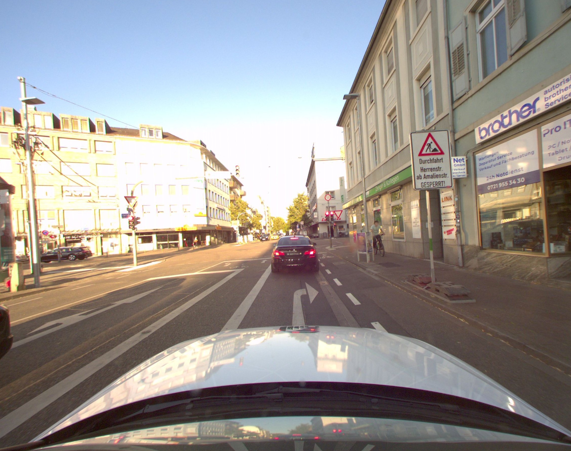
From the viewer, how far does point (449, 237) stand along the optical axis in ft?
25.7

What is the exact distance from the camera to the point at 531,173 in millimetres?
5037

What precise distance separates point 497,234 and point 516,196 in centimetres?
157

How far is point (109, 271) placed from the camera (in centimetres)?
1402

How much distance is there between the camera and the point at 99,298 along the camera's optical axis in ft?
22.6

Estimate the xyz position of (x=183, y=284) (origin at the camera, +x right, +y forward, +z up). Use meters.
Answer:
(-3.27, 8.00, -1.90)

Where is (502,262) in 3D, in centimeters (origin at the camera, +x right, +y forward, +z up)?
(536, 578, -89)

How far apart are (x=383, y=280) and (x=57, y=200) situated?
4202cm

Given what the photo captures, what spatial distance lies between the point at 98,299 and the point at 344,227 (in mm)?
46409

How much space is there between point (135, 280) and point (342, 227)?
43.7m

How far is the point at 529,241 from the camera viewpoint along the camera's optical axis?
19.7ft

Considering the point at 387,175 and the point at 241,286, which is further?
the point at 387,175

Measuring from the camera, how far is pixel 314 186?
5482 cm

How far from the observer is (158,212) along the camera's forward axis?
132 feet

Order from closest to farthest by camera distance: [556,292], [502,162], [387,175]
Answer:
[556,292] → [502,162] → [387,175]

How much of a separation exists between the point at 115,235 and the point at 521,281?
43.4 m

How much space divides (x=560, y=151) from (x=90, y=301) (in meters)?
11.1

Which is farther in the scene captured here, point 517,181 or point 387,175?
point 387,175

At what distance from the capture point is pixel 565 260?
473 cm

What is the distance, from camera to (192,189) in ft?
129

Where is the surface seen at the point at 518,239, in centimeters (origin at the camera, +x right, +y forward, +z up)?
(627, 627, -37)

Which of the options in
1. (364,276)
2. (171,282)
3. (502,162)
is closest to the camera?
(502,162)

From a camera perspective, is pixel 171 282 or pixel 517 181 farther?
pixel 171 282
